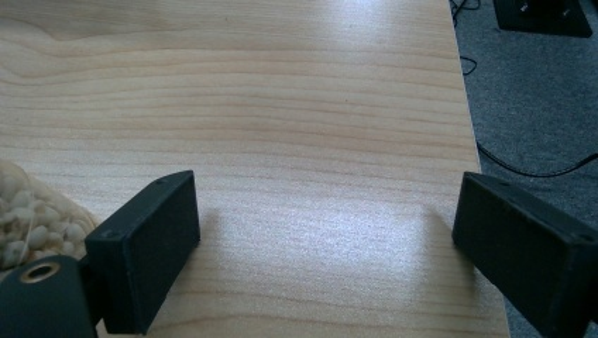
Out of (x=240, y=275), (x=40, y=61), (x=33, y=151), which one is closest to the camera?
(x=240, y=275)

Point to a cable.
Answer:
(539,175)

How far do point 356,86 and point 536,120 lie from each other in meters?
1.027

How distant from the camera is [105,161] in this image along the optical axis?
0.114 metres

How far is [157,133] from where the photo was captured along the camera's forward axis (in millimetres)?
121

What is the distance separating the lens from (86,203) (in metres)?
0.107

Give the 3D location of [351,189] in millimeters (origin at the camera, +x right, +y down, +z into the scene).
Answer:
(19, 7, 109)

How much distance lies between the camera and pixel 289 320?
0.089 meters

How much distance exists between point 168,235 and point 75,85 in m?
0.104

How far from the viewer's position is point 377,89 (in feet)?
0.430

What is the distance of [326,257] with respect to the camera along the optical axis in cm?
9.8

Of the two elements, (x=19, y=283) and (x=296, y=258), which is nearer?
(x=19, y=283)

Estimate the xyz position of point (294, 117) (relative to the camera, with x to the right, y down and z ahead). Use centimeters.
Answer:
(-0.2, -2.1, 12.4)

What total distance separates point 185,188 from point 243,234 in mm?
29

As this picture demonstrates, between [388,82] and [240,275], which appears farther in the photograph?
[388,82]

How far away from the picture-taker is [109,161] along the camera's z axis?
11.4cm

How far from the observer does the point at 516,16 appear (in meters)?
1.091

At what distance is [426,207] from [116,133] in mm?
121
